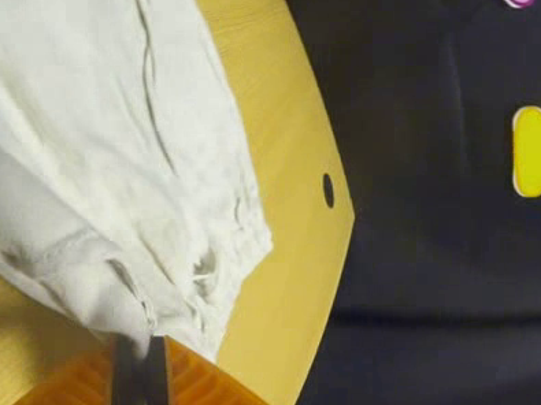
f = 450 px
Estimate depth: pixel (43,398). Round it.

I'd say 0.10 m.

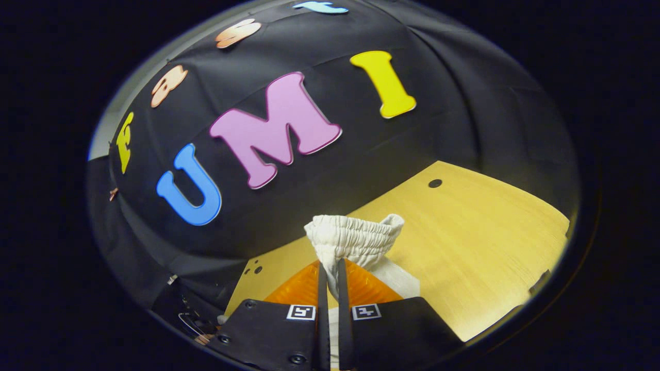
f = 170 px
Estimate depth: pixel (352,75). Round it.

I'd say 0.41 m.

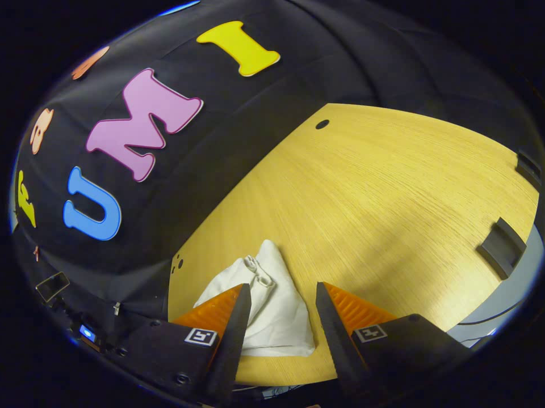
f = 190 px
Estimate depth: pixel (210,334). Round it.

I'd say 0.06 m.

